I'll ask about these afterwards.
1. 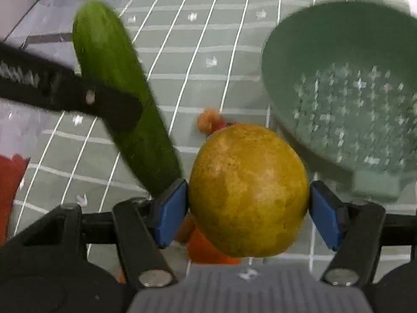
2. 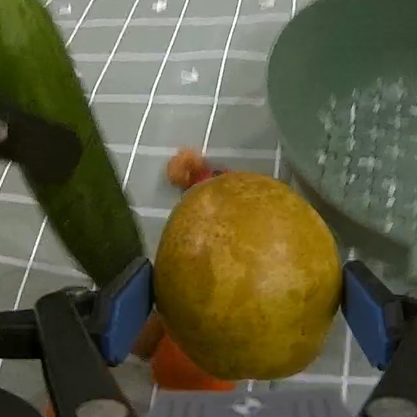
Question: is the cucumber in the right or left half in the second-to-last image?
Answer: left

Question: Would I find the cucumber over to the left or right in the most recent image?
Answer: left

